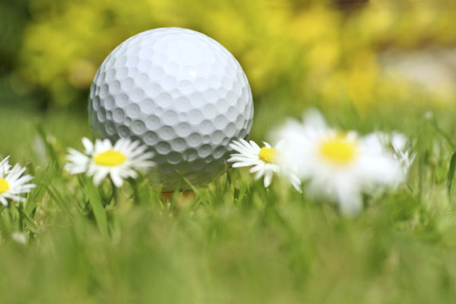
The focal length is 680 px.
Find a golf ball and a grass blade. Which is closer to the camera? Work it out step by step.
Golf ball: pixel (173, 102), depth: about 17.4 cm
Grass blade: pixel (97, 207), depth: about 15.1 cm
Depths: 15.1 < 17.4
Closer to the camera: grass blade
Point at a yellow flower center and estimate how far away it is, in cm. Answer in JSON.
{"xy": [338, 150], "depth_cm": 13.4}
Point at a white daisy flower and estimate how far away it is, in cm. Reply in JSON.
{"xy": [336, 160], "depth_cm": 13.2}
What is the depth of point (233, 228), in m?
0.143
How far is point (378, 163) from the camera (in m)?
0.133
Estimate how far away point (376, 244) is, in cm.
13.3
